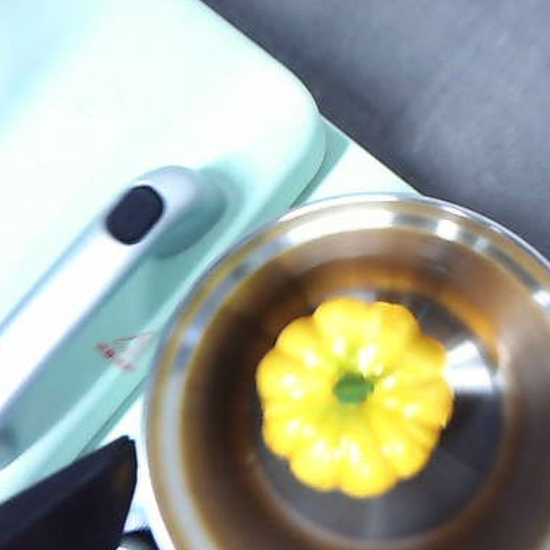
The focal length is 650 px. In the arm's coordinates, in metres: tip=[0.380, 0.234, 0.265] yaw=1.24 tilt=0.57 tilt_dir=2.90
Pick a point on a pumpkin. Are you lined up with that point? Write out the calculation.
Pumpkin: at (353, 395)
Where the gripper would land: (374, 443)
Offset right in the picture ≈ -0.007 m
Offset up in the picture ≈ 0.018 m
Picture right, in the arm's axes = (cos(yaw), sin(yaw)) = (cos(1.24), sin(1.24)) = (0.325, 0.946)
Picture up, in the arm's axes = (-sin(yaw), cos(yaw)) = (-0.946, 0.325)
Move = offset right · picture right + offset up · picture up = -0.007 · (0.325, 0.946) + 0.018 · (-0.946, 0.325) = (-0.019, -0.001) m
New position = tip + move = (0.380, 0.234) + (-0.019, -0.001) = (0.361, 0.233) m
Length of the move = √((-0.019)² + (-0.001)²) = 0.019 m
Lined up (within 0.02 m)? 0.019 < 0.02, so yes
